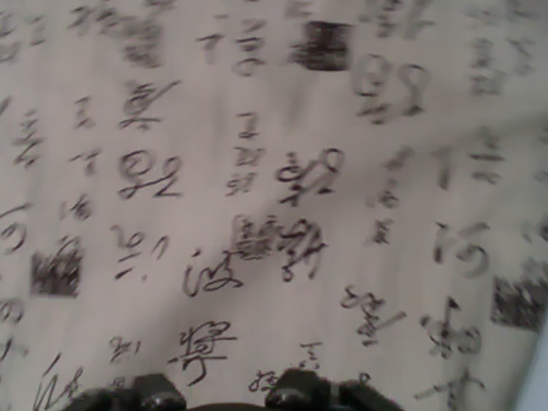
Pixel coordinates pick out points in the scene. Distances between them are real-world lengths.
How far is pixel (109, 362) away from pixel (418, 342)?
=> approximately 19.2 centimeters
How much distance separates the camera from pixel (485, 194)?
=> approximately 40.4 centimeters
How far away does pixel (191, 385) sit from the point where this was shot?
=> approximately 41.4 centimeters
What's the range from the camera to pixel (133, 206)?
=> approximately 40.7 centimeters
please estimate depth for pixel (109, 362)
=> approximately 40.7 centimeters
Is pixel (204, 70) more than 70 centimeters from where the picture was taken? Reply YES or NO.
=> NO
